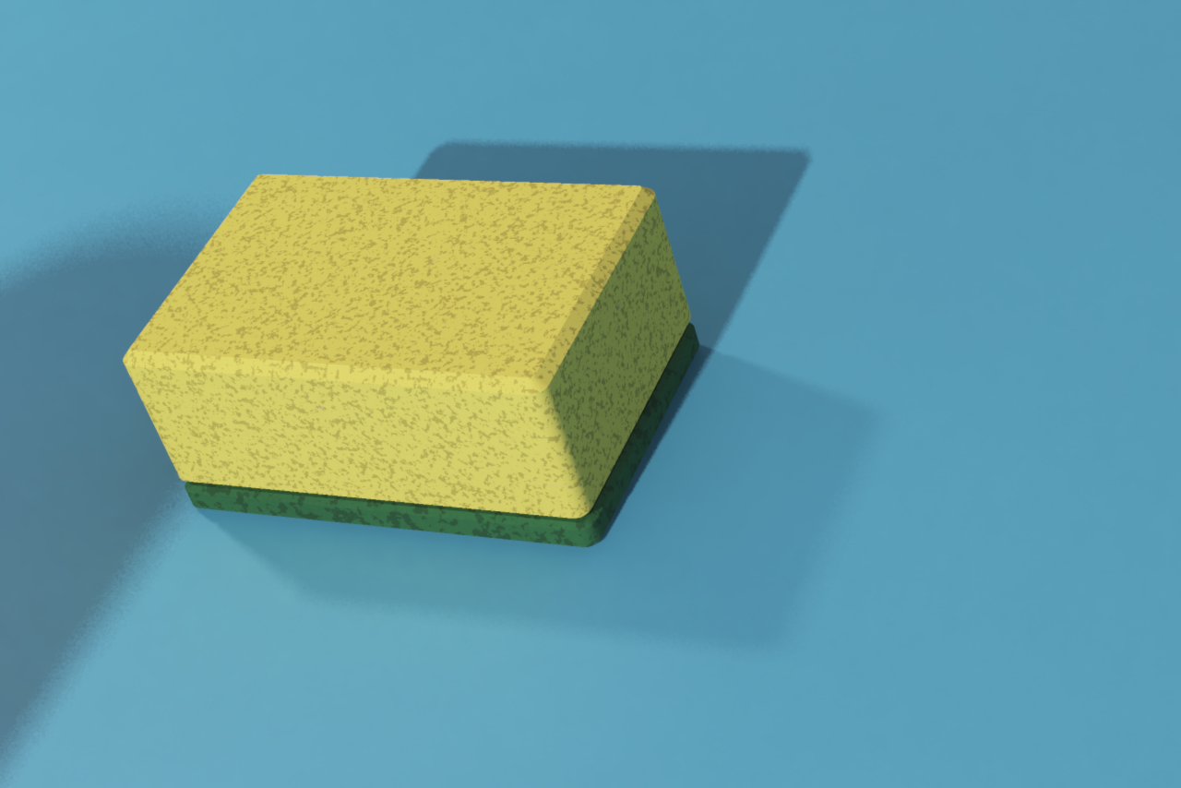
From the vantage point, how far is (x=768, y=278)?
1.552 ft

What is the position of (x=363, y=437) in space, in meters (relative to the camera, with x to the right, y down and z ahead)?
(-0.039, 0.008, 0.430)

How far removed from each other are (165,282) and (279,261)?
8.2cm

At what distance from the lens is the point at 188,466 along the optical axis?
455 millimetres

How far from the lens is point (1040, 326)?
443 mm

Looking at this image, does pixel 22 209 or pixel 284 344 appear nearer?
pixel 284 344

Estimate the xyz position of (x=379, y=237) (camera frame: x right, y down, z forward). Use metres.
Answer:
(-0.038, -0.028, 0.448)

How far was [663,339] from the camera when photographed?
44.6 centimetres

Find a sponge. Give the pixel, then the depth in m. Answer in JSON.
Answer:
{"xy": [421, 354], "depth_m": 0.418}

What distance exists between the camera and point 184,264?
1.732ft

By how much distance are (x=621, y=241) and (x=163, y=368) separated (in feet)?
0.275

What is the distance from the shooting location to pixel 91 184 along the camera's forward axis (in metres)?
0.563

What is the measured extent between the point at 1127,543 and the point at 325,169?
0.713ft

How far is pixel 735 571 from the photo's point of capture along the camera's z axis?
1.362 ft

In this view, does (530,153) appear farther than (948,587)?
Yes

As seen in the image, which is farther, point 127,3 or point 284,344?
point 127,3

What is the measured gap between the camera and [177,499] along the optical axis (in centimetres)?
46.8
